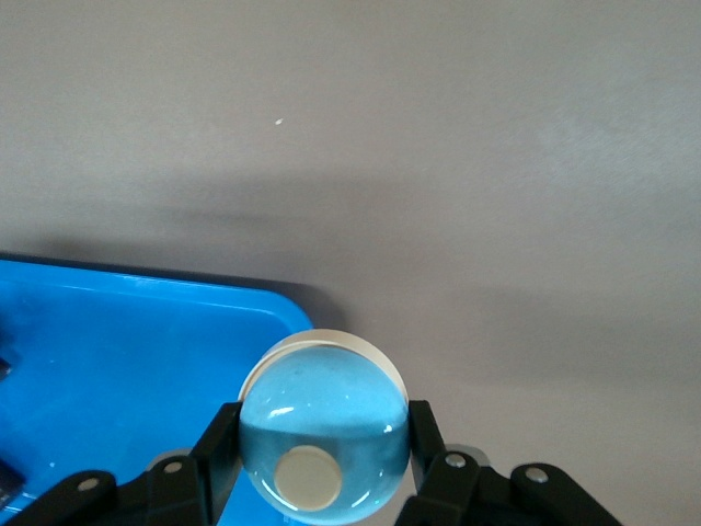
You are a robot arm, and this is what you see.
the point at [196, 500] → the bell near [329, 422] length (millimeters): 39
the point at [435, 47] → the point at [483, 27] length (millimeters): 28
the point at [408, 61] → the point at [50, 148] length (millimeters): 258
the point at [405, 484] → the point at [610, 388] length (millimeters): 155
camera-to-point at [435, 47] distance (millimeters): 247
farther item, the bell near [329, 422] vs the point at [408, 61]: point at [408, 61]
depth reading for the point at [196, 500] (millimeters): 94
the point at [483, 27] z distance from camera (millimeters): 241
